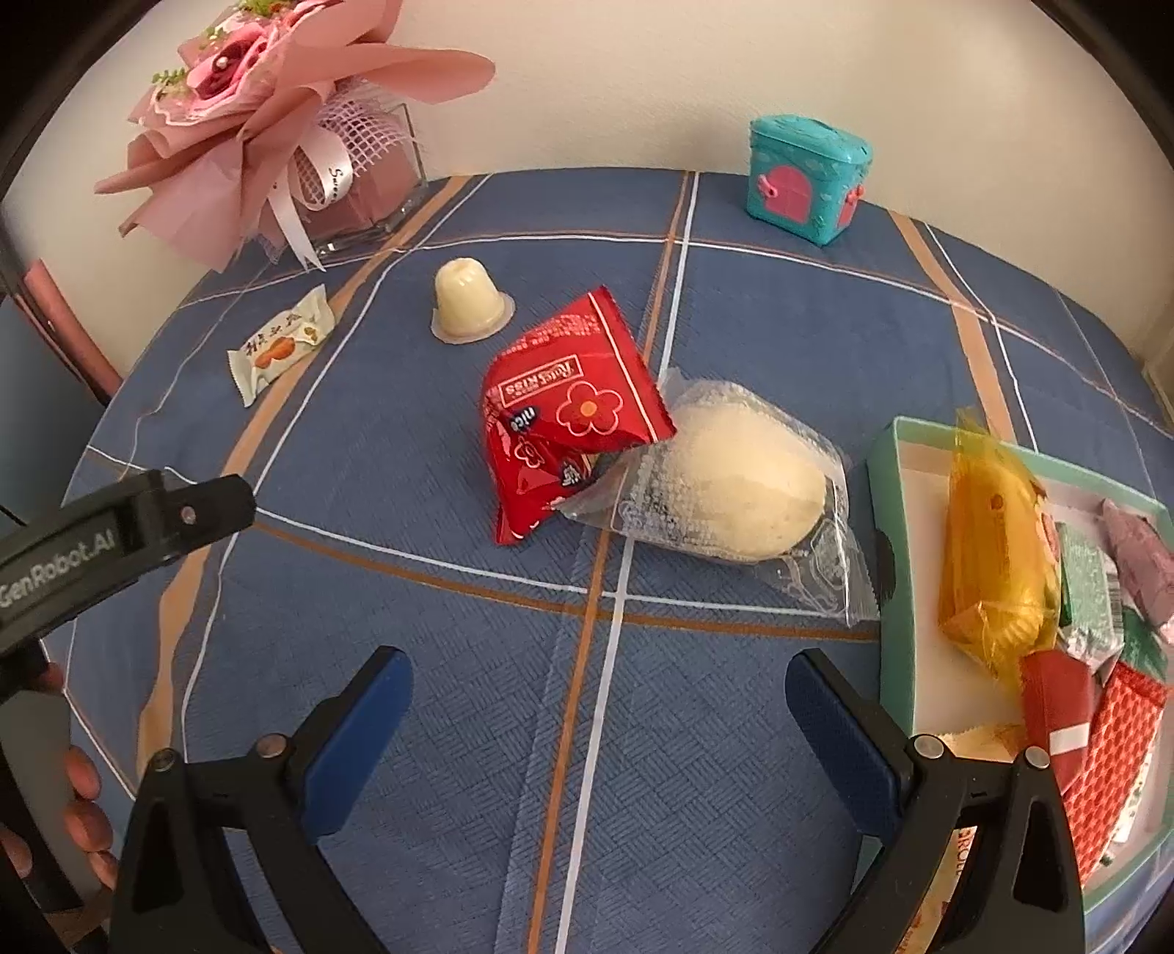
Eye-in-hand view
The distance from the green-rimmed tray located at (894,558) to the red packet located at (569,415) is twelve centimetres.
The distance from the teal toy chest located at (806,178) to the pale green candy packet located at (281,342) is thirty-six centimetres.
Measured from the camera, the closer of the green-rimmed tray located at (894,558) and the jelly cup located at (468,299) is the green-rimmed tray.
In reality, the red packet located at (569,415) is six centimetres wide.
Measured from the camera, the red packet located at (569,415) is thirteen centimetres away.
